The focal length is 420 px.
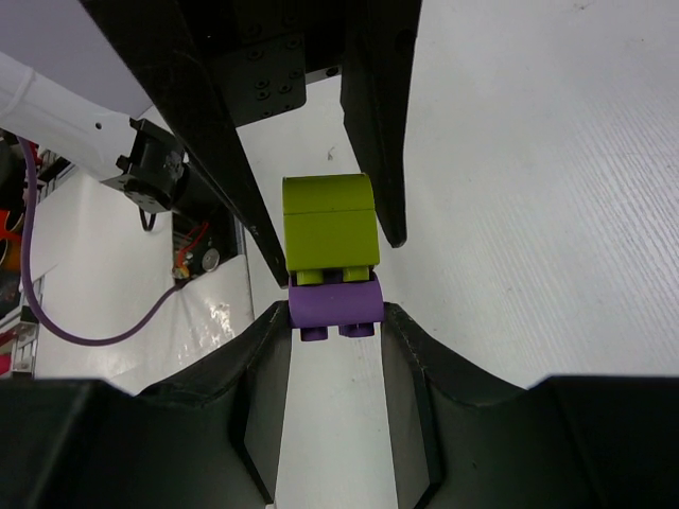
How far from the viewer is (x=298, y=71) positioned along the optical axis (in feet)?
0.54

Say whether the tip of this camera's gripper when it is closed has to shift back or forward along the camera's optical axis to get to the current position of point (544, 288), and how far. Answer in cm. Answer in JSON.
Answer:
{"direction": "forward", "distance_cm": 16.5}

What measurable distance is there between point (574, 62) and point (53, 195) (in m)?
0.97

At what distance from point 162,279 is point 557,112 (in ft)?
1.67

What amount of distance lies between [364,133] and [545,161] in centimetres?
24.0

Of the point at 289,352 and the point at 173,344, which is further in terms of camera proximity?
the point at 173,344

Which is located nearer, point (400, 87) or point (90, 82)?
point (400, 87)

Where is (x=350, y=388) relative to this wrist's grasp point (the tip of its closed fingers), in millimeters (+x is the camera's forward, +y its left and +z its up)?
(227, -13, -102)

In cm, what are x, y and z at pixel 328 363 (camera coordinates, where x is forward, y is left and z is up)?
(39.6, 0.7, -10.4)

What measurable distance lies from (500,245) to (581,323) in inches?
3.31

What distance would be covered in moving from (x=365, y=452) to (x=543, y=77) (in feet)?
1.18

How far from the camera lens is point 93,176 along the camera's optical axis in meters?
0.43

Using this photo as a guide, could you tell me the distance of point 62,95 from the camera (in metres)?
0.39

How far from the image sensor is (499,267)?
33.7 centimetres

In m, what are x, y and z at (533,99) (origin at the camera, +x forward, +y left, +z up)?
(0.365, -0.174, 0.135)

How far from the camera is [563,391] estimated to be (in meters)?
0.03

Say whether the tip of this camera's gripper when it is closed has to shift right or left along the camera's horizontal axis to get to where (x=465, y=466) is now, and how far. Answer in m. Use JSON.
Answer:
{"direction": "right", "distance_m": 0.017}

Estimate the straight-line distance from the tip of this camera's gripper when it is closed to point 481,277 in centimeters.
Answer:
22.8

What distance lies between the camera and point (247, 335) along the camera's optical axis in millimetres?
110

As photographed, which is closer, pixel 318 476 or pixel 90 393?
pixel 90 393

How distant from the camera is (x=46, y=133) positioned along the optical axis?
0.38 m

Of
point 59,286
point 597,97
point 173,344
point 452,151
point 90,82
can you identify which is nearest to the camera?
point 597,97

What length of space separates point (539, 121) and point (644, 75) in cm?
7.8

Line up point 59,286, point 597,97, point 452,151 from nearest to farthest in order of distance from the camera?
1. point 597,97
2. point 452,151
3. point 59,286

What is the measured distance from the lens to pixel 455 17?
1.442 ft

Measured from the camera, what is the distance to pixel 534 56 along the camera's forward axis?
37.7cm

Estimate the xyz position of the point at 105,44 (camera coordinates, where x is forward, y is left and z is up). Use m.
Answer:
(0.654, 0.365, 0.331)
